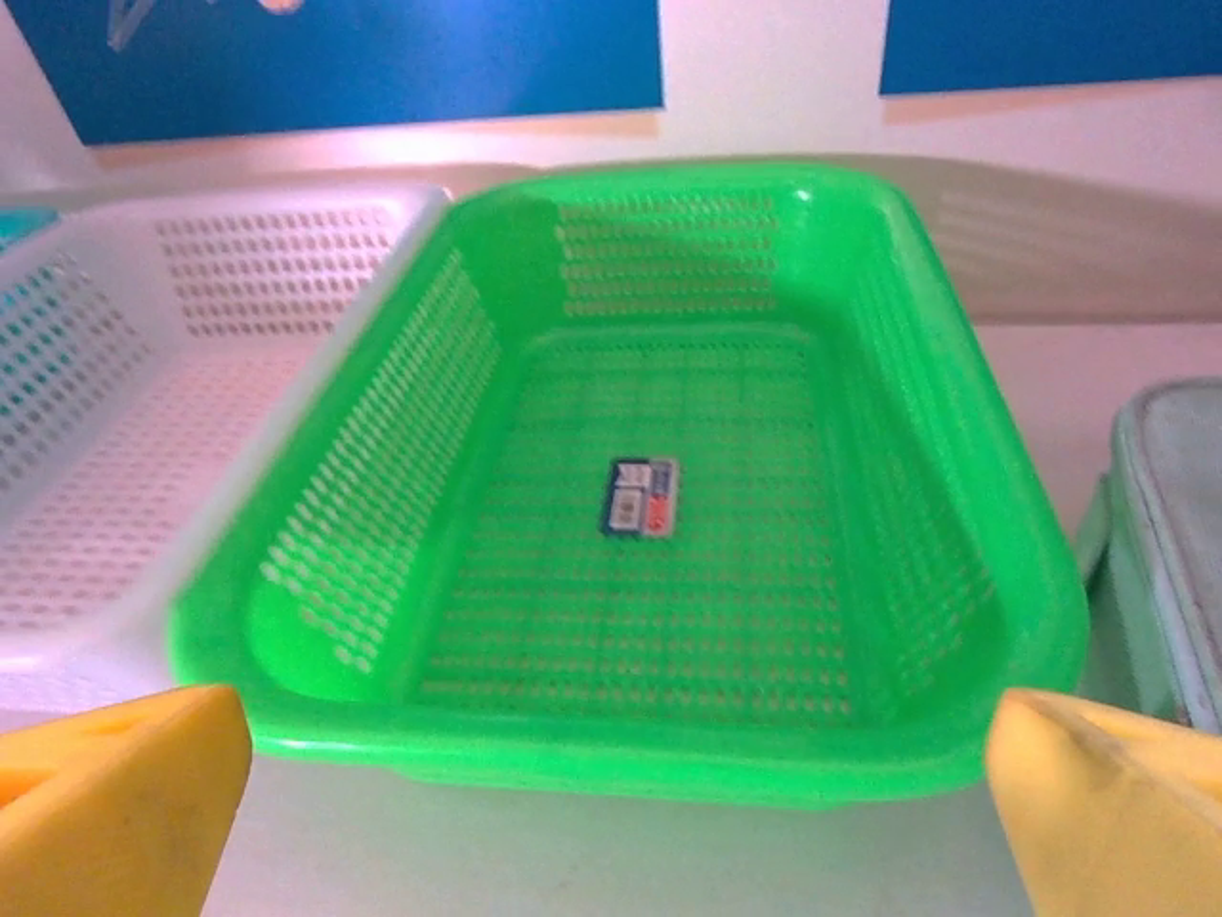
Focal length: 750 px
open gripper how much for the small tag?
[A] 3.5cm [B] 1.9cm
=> A
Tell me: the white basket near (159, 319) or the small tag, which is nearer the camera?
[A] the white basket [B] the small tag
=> B
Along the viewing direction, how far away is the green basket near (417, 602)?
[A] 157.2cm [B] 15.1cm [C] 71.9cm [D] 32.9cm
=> D
